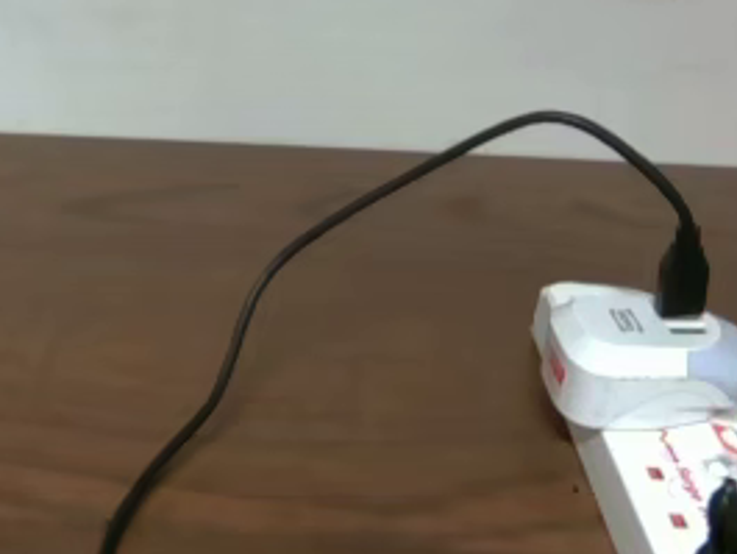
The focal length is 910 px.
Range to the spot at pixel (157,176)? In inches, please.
Somewhere near 22.0 in.
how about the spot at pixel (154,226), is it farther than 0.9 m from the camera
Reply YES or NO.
NO.
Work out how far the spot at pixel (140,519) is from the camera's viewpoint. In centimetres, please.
31.9 cm, roughly.
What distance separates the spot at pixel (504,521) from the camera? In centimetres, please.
34.0 cm.
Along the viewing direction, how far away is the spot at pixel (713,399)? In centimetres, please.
Roughly 34.8 cm.
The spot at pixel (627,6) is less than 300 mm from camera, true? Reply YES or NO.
NO.
